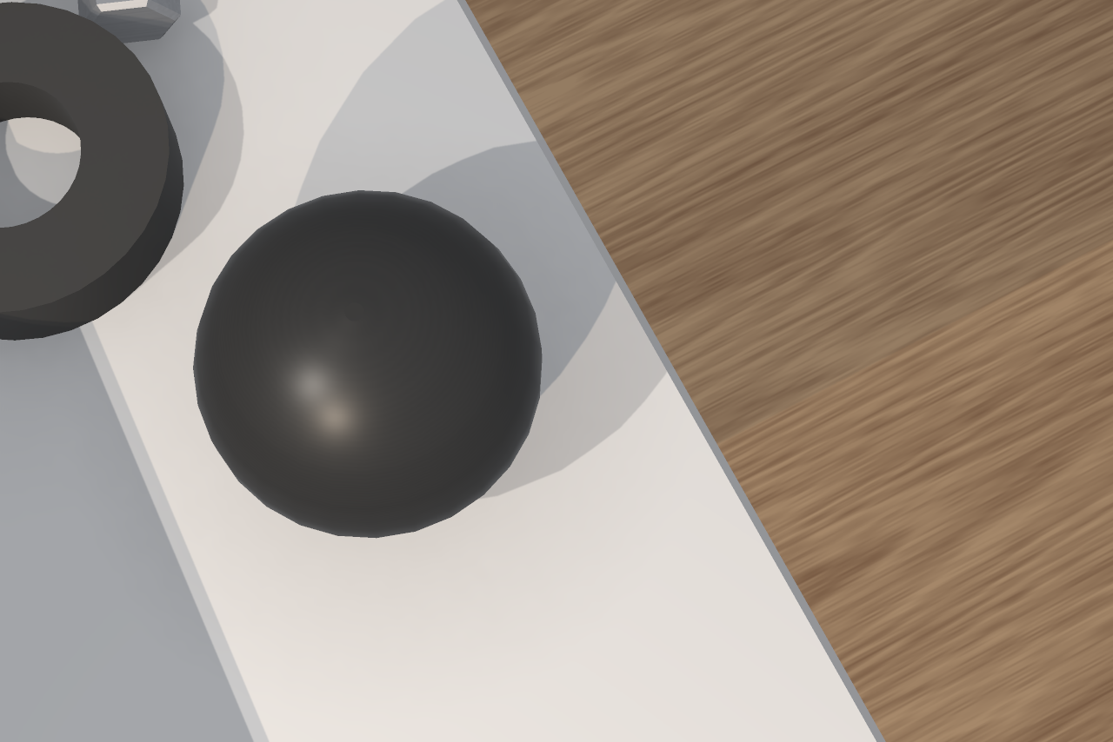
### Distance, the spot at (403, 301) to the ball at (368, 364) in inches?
0.5 in

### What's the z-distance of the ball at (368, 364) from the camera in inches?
15.9 in

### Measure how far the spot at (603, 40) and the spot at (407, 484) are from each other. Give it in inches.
43.4 in

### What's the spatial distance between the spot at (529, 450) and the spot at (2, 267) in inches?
4.4 in

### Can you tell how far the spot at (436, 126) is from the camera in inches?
19.1 in

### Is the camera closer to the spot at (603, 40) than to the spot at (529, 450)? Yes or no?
No

